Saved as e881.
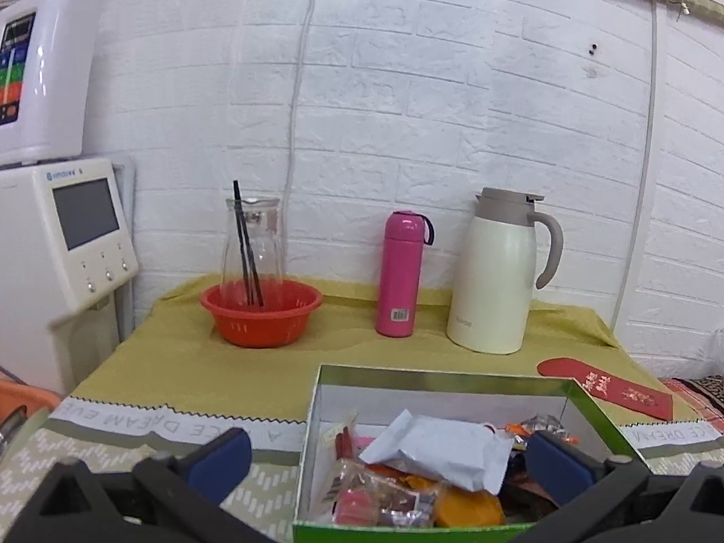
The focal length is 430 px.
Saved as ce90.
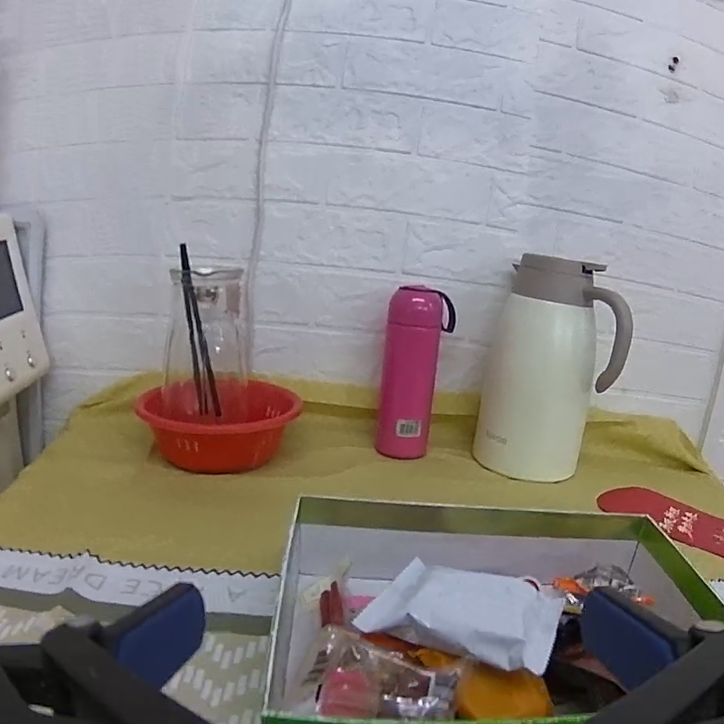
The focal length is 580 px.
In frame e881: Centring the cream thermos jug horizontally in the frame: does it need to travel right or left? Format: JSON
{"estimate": "left"}
